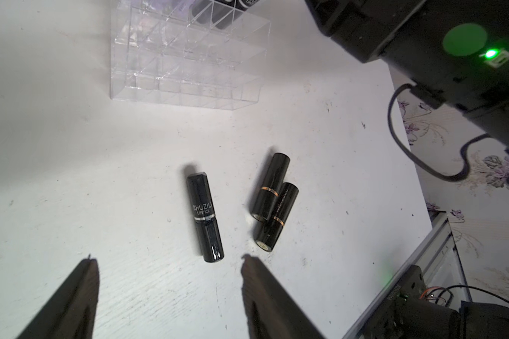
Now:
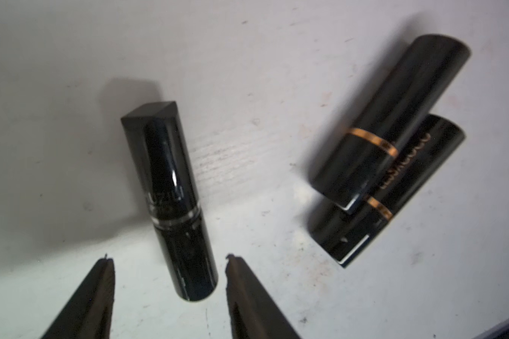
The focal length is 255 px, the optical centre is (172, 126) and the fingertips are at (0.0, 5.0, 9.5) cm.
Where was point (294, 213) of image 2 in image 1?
[247, 229]
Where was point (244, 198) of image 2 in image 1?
[227, 220]
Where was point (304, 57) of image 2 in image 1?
[240, 159]
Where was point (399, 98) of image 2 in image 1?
[273, 175]
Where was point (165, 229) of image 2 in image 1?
[202, 221]
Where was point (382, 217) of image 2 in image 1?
[280, 224]
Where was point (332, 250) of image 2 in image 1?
[266, 242]
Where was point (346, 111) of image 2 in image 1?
[257, 181]
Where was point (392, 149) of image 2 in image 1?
[276, 193]
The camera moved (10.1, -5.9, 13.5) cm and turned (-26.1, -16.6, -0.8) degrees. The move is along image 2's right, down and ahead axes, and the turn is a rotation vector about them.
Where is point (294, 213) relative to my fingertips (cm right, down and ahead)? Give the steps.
Match in image 1: (247, 229)
Lens distortion: small
Corrected for the turn = (247, 229) rotated by (26.1, 16.6, 0.8) degrees = (328, 114)
Disparity in y = 114 - 213 = -99 px
Pixels from centre = 114 - 126 = -12 px
Depth = (focal length * move down - pixels from centre * move ahead) / disparity = (255 * (-5.9) - (-12) * 13.5) / (-99) = (-1504.5 - (-162)) / (-99) = -1342.5 / (-99) = 13.6 cm
Right of the camera ≈ 6.5 cm
Down from the camera ≈ 4.3 cm
From the fingertips = (right, down, depth) - fingertips = (6.5, 4.3, 13.6) - (0.0, 5.0, 9.5) = (6.5, -0.7, 4.1) cm
Between the fingers? no
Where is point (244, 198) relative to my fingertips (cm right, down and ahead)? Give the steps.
Match in image 1: (227, 220)
Lens distortion: small
Corrected for the turn = (227, 220) rotated by (26.1, 16.6, 0.8) degrees = (306, 104)
Disparity in y = 104 - 198 = -94 px
Pixels from centre = 104 - 126 = -22 px
Depth = (focal length * move down - pixels from centre * move ahead) / disparity = (255 * (-5.9) - (-22) * 13.5) / (-94) = (-1504.5 - (-297)) / (-94) = -1207.5 / (-94) = 12.8 cm
Right of the camera ≈ 3.6 cm
Down from the camera ≈ 3.4 cm
From the fingertips = (right, down, depth) - fingertips = (3.6, 3.4, 12.8) - (0.0, 5.0, 9.5) = (3.6, -1.6, 3.3) cm
Between the fingers? no
